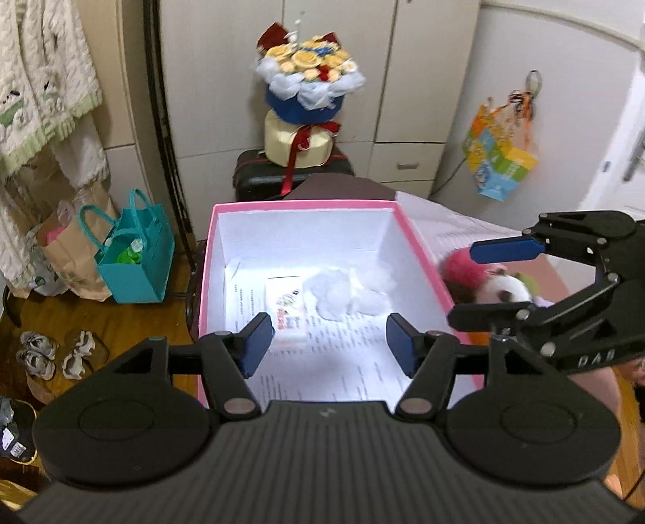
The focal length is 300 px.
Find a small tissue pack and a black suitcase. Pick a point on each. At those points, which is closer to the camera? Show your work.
Small tissue pack: pixel (286, 310), depth ~ 31.9 cm
Black suitcase: pixel (258, 169), depth ~ 82.6 cm
Depths: 31.9 < 82.6
Answer: small tissue pack
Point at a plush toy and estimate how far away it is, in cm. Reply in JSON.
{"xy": [504, 290], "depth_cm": 32.1}
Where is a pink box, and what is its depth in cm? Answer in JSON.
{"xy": [306, 206], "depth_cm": 32.1}
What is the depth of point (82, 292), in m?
0.799
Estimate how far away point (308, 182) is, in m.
0.560
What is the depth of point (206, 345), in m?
0.092
